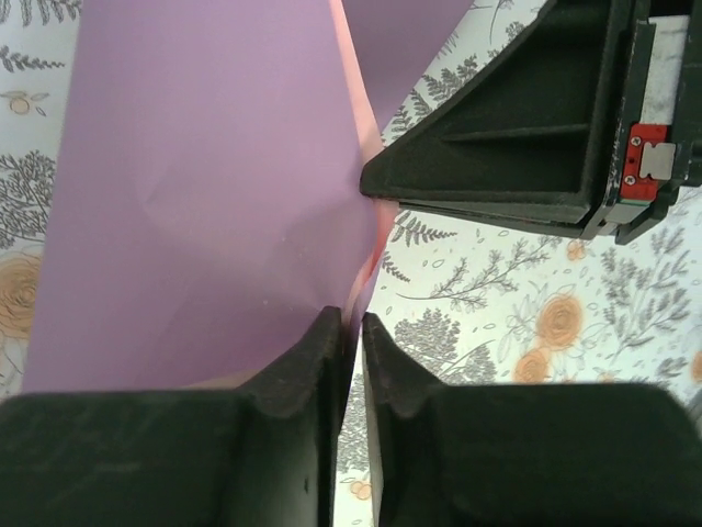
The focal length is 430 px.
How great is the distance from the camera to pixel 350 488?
0.271 meters

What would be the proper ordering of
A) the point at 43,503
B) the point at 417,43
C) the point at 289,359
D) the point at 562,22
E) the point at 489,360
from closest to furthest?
1. the point at 43,503
2. the point at 289,359
3. the point at 562,22
4. the point at 417,43
5. the point at 489,360

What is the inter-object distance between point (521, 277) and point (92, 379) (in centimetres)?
26.6

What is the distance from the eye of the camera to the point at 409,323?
10.69 inches

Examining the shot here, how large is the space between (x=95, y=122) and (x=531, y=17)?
0.267 meters

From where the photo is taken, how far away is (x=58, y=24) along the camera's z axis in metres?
0.200

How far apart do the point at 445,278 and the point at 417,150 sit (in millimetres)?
135

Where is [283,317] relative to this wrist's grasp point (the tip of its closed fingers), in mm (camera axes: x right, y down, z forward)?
(-37, 11, 93)

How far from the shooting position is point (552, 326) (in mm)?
305

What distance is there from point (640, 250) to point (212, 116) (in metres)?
0.316

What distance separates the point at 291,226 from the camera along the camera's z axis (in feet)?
0.752

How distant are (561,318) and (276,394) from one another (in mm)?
284

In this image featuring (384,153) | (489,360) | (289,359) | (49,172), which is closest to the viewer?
(289,359)

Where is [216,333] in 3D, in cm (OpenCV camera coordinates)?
(-7.0, 3.7, 23.1)

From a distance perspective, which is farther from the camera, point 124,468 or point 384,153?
point 384,153

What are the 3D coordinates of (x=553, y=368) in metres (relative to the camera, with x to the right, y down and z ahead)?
(0.150, 0.075, 0.310)

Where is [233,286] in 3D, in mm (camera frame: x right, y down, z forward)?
(-61, 12, 230)

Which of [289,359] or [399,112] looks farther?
[399,112]

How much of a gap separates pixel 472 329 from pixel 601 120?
0.611ft

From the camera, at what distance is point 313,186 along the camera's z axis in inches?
9.00

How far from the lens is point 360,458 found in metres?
0.271

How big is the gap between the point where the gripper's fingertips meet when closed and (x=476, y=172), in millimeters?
66

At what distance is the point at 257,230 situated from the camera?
0.228m

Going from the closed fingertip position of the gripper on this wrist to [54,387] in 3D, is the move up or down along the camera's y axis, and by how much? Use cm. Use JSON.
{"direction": "down", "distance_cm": 4.4}

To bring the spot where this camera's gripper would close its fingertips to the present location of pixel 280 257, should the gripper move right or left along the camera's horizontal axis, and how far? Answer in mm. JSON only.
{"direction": "left", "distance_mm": 37}

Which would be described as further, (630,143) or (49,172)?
(49,172)

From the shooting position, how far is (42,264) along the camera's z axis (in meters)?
0.208
